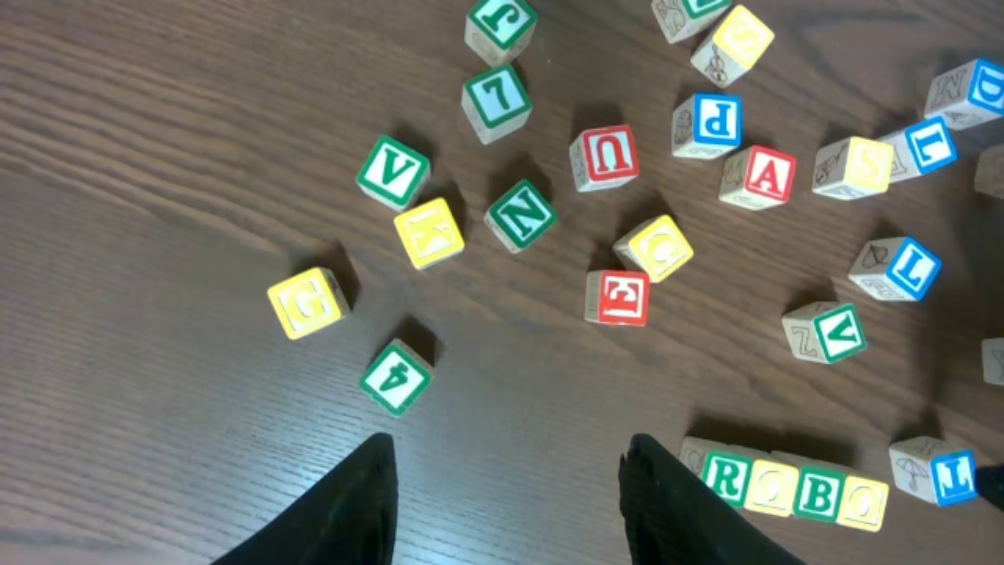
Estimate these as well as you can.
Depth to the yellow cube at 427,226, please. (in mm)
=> ~277 millimetres.
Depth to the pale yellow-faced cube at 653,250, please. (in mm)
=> ~293 millimetres.
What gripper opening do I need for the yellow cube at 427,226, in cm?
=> ~2.9 centimetres.
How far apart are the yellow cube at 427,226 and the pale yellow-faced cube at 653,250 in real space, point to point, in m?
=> ~0.129 metres.
